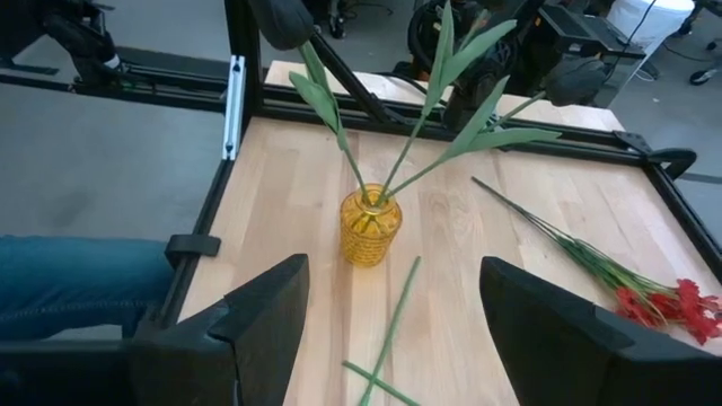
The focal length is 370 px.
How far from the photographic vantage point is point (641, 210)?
60.2 cm

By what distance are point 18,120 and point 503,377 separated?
2228 mm

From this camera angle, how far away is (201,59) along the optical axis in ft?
7.143

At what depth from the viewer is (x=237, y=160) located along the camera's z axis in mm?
546

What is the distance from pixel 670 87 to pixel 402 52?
7.040 feet

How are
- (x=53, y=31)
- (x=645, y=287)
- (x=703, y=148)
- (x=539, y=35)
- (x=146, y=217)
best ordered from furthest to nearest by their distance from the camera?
(x=703, y=148), (x=539, y=35), (x=146, y=217), (x=53, y=31), (x=645, y=287)

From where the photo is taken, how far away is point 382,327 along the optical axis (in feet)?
1.351

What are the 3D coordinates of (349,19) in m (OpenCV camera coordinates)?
(-0.110, -1.410, 2.768)

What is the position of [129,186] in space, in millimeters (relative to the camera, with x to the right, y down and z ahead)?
(-975, -74, 1505)

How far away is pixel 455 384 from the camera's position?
38.3cm

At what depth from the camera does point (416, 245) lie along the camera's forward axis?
0.493m

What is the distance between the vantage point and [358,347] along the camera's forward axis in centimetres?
39.4

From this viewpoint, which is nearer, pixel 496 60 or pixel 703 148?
pixel 496 60

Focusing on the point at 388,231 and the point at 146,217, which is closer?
the point at 388,231

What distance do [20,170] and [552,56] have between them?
101.68 inches

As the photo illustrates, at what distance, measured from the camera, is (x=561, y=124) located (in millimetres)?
716

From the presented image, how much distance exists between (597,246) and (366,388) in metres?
0.403

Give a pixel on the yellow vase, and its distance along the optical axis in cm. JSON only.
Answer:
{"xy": [370, 229], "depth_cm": 40.4}
